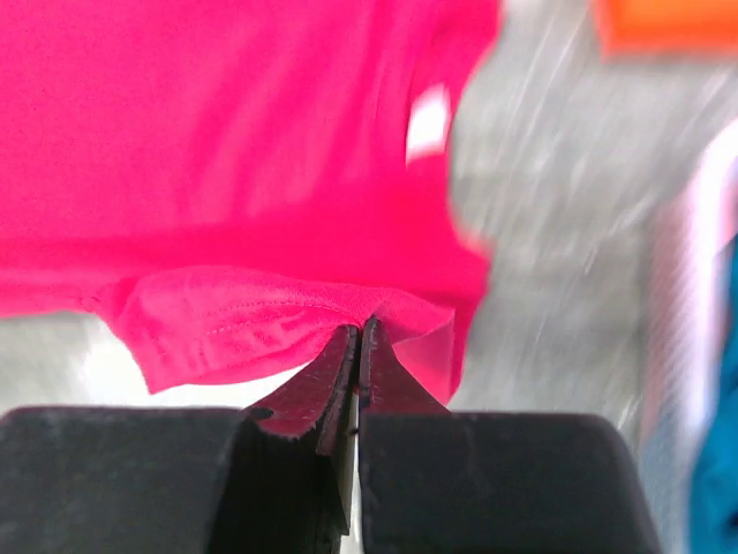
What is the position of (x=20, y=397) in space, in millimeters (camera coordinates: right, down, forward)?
(-262, 90, 328)

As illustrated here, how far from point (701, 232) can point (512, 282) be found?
0.124 meters

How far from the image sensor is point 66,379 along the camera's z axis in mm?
328

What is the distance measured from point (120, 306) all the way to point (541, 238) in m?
0.294

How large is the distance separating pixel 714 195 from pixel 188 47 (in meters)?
0.335

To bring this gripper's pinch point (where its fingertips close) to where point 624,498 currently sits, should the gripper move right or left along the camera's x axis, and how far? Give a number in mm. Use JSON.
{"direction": "right", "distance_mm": 22}

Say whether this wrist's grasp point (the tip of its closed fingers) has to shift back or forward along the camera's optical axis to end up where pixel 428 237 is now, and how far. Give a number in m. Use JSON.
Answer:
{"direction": "forward", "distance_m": 0.173}

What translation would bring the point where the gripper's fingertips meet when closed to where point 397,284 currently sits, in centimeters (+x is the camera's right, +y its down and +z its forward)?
(1.8, -1.2, 16.8)

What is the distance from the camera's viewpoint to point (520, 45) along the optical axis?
0.319 metres

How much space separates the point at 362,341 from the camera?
0.123 metres

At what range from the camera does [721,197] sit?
23.2 cm

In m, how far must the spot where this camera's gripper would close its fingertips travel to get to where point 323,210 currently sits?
0.185

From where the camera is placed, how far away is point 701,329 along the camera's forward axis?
226 millimetres

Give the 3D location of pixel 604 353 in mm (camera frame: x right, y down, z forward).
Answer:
(167, 58, 333)

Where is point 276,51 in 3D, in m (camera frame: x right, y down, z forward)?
(-0.071, -0.154, 0.312)

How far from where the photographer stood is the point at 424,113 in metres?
0.321

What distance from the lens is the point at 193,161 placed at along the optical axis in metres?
0.314

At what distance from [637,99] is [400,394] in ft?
1.092

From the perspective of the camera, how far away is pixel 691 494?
9.37 inches

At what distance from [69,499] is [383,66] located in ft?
1.071

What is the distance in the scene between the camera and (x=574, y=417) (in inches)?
1.34

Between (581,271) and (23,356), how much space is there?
41.1cm
